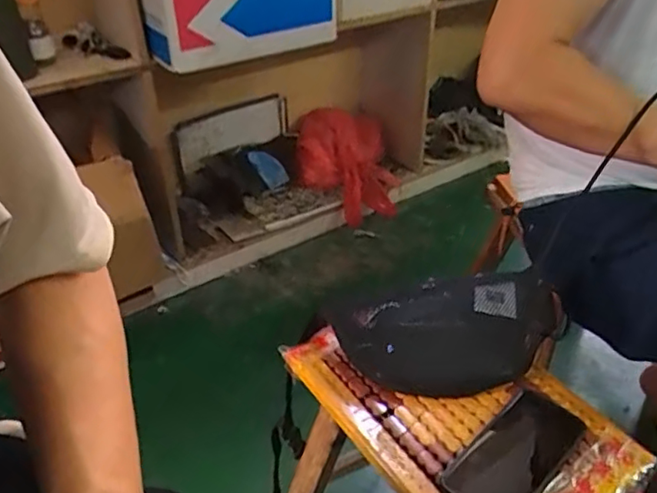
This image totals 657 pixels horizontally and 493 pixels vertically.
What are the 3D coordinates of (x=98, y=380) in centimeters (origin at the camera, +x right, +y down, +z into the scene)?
(-14.1, 8.2, 36.1)

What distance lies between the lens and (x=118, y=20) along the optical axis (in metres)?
1.190

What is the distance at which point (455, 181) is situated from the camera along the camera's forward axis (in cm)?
183.8

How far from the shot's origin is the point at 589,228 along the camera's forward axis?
784 millimetres

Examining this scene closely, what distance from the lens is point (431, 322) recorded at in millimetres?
729

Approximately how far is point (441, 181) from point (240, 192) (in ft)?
2.183

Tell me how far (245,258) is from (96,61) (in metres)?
0.608

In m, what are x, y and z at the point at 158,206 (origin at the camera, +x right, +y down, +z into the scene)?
(-0.411, -0.096, 1.429)

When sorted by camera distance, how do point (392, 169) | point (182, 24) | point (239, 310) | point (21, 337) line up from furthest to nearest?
point (392, 169), point (239, 310), point (182, 24), point (21, 337)

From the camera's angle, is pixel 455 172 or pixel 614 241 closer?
pixel 614 241

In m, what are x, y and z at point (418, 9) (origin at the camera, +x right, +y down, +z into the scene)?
(0.240, -0.629, 1.567)

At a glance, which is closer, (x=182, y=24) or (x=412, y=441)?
(x=412, y=441)

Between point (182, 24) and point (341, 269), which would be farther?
point (341, 269)

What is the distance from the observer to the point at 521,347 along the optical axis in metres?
0.693

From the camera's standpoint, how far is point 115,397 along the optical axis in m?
0.368

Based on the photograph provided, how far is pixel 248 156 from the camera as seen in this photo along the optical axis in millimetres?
1733

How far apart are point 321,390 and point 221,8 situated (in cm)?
75.5

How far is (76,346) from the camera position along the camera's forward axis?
0.358 meters

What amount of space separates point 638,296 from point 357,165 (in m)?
1.086

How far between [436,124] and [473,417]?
4.752 feet

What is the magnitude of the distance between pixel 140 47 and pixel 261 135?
0.614 metres

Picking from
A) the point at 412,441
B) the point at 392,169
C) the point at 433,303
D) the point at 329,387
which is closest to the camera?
the point at 412,441

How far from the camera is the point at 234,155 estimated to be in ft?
5.303
